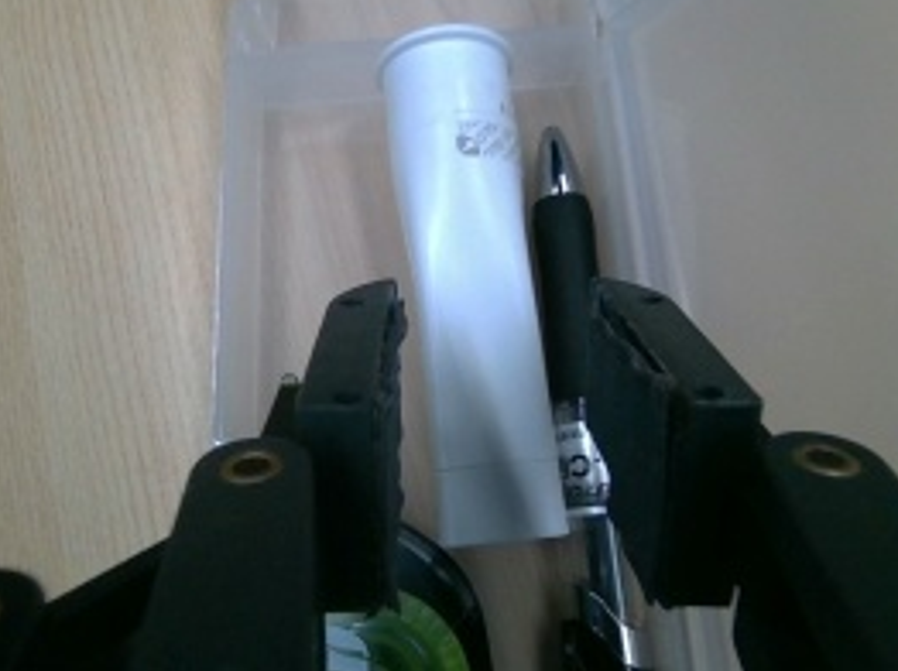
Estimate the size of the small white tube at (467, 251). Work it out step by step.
Real size ≈ 8.8 cm
Edge pixels: (440, 29), (503, 539)
Size in the image = √((503 - 440)² + (539 - 29)²) = 514 px
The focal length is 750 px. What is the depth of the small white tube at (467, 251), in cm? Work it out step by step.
Depth = focal length × real size / size in the image = 750 × 8.8 / 514 = 12.8 cm
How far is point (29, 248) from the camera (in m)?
0.153
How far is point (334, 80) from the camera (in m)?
0.159
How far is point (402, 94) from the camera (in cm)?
13.5
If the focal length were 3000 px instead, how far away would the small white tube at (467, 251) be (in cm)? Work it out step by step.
Depth = focal length × real size / size in the image = 3000 × 8.8 / 514 = 51.4 cm
